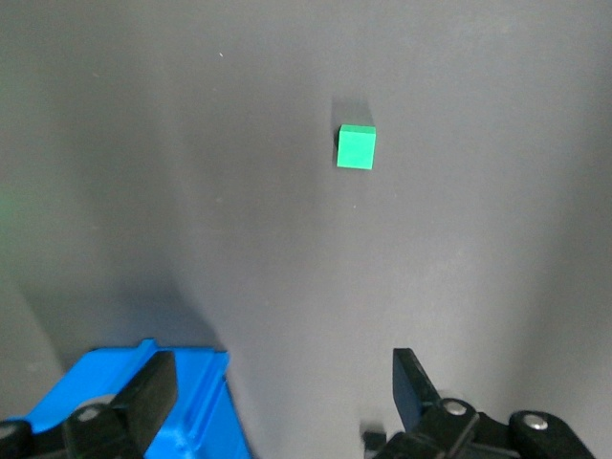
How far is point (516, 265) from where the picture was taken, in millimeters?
430

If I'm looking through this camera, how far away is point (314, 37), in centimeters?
35.1

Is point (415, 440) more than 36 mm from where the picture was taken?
yes

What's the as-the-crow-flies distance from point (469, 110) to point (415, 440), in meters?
0.349

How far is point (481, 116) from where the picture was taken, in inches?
14.3

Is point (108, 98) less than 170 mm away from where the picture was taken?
no

